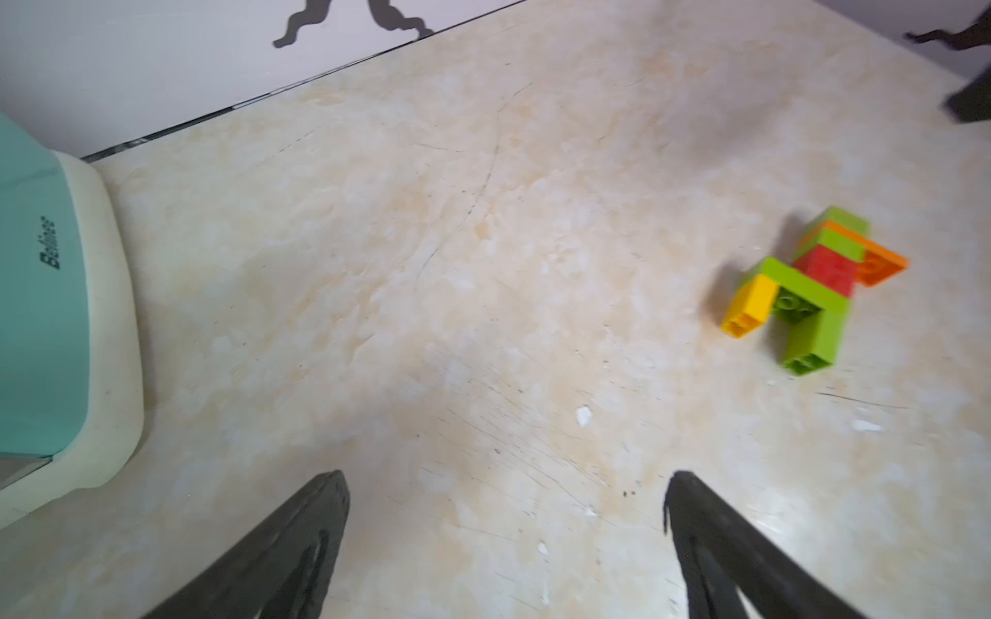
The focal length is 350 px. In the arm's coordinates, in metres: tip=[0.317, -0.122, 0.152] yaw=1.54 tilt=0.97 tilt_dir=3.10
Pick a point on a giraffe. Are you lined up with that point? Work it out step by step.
Giraffe: pixel (805, 289)
Where the gripper would land, going straight down: (497, 497)
Error right in the image ≈ 0.227 m
Error up in the image ≈ 0.125 m
Image right, in the arm's axes = (cos(yaw), sin(yaw)) = (cos(1.54), sin(1.54)) = (0.031, 1.000)
Image up, in the arm's axes = (-sin(yaw), cos(yaw)) = (-1.000, 0.031)
Move = error right × image right + error up × image up = 0.227 × (0.031, 1.000) + 0.125 × (-1.000, 0.031) = (-0.118, 0.231) m
Target = tip + move = (0.317, -0.122) + (-0.118, 0.231) = (0.199, 0.109) m
Distance to move = √((-0.118)² + 0.231²) = 0.259 m
Lined up (within 0.02 m)? 0.259 ≥ 0.02, so no
